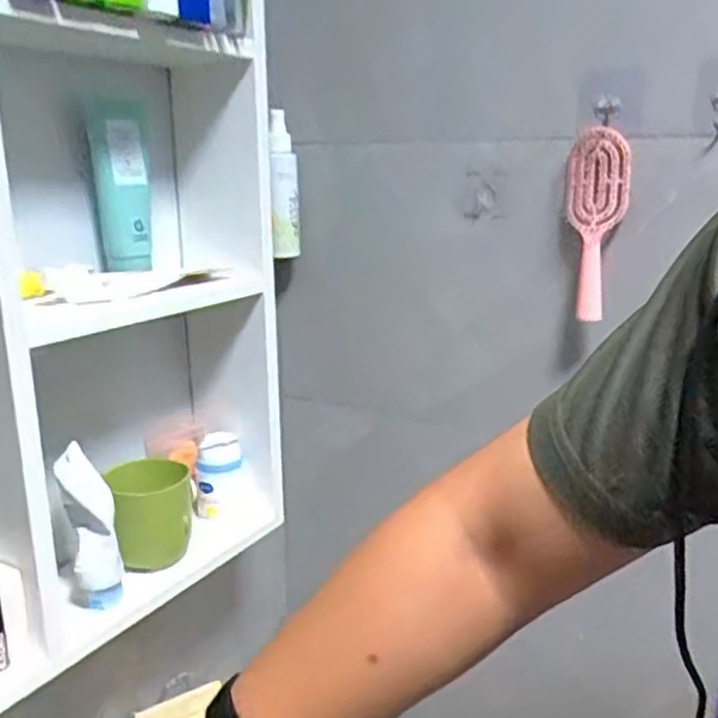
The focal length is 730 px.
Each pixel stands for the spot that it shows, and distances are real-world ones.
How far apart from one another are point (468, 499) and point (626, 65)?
0.43 meters

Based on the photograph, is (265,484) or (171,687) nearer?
(265,484)

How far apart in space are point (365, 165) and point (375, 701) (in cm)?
57.6

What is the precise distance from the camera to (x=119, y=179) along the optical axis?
60.7 centimetres

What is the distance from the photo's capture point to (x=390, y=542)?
40.3 centimetres

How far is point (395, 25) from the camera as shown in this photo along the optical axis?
0.71m

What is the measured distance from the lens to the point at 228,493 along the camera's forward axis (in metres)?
0.71

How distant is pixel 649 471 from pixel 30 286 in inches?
17.83

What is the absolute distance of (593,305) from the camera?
0.66 meters

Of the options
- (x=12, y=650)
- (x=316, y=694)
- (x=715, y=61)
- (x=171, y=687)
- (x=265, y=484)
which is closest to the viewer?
(x=316, y=694)

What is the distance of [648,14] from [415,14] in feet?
0.76

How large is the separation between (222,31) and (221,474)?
15.36 inches

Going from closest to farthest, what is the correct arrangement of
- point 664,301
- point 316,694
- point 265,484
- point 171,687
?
point 664,301, point 316,694, point 265,484, point 171,687

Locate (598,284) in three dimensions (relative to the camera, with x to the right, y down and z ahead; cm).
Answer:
(21.3, -6.6, 65.3)

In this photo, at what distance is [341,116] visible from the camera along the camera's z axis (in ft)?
2.42

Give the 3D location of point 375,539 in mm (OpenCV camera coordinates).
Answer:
(9, 101, 411)

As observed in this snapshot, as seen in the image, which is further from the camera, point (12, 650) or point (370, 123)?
point (370, 123)

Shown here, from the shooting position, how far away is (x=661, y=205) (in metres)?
0.63

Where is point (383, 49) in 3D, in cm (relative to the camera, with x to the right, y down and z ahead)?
(2.4, -29.9, 70.8)

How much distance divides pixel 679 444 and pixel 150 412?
506 mm

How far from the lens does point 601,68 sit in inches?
25.10

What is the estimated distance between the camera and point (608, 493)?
13.10 inches

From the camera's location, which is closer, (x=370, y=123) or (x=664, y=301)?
(x=664, y=301)
